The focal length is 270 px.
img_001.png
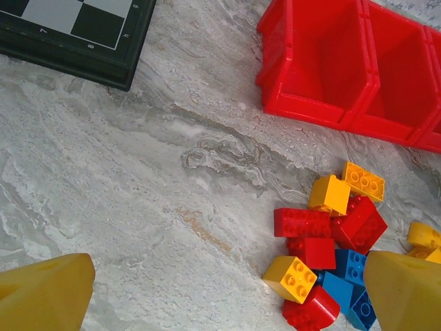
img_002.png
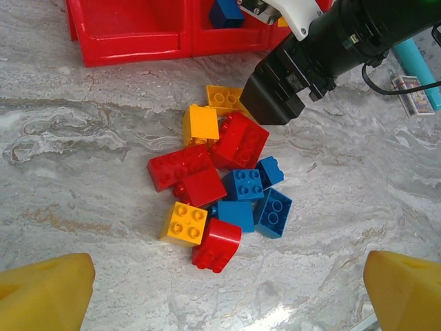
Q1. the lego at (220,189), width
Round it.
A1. approximately 3 centimetres

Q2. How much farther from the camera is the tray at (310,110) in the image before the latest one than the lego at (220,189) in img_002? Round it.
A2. 5 centimetres

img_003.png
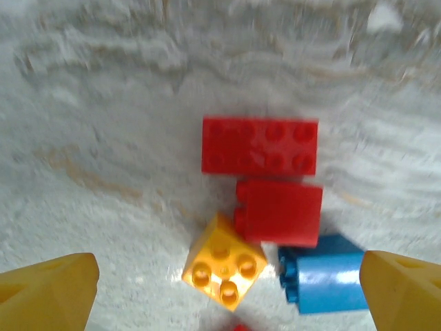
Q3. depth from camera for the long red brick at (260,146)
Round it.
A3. approximately 15 centimetres

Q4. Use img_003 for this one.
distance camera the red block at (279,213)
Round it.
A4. approximately 14 centimetres

